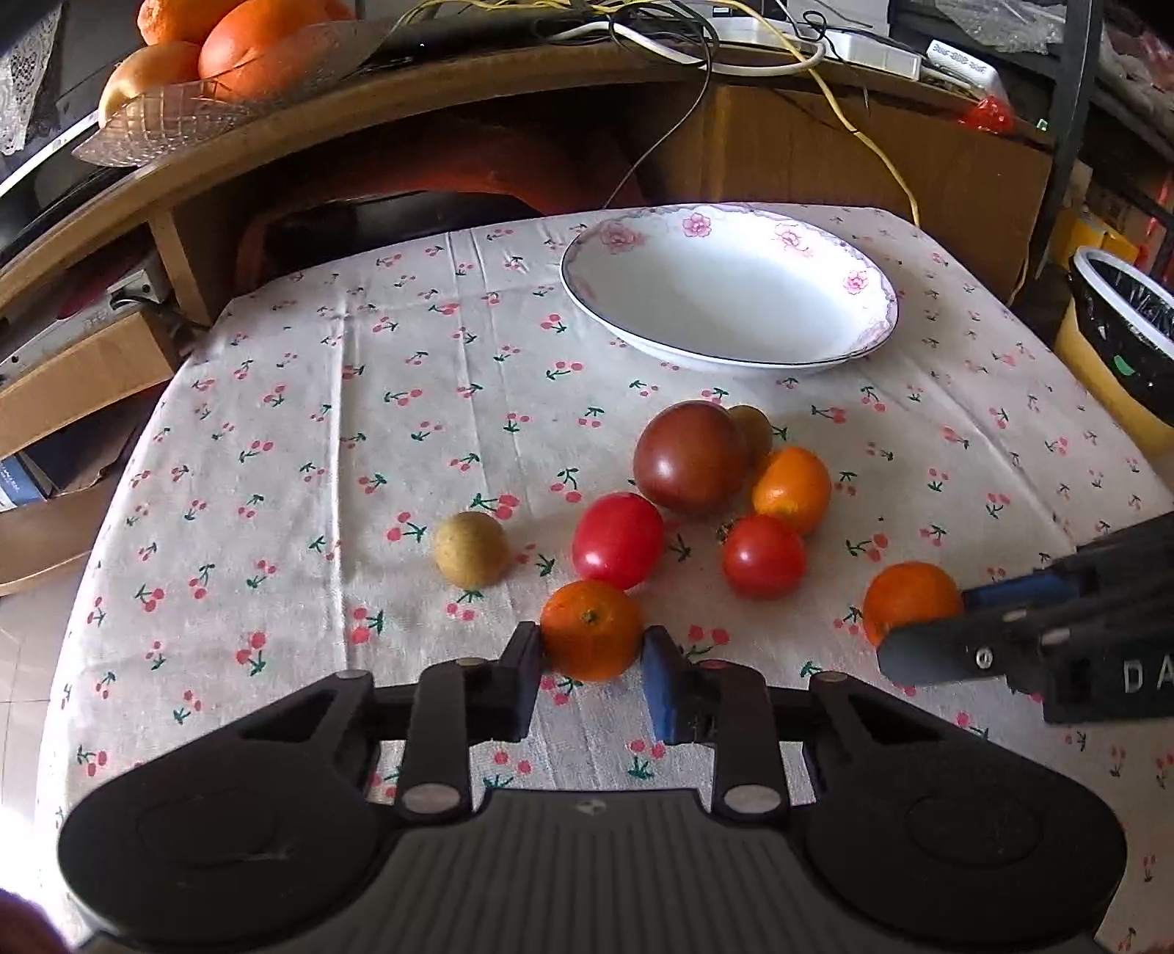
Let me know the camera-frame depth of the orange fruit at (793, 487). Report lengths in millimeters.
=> Approx. 182 mm
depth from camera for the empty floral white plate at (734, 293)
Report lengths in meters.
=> Approx. 0.299 m
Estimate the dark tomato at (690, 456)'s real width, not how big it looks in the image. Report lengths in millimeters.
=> Approx. 40 mm
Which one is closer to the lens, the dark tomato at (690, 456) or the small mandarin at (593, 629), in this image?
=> The small mandarin
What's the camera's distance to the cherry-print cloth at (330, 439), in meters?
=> Approx. 0.235 m
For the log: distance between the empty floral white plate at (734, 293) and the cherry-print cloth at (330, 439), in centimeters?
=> Approx. 23.7 cm
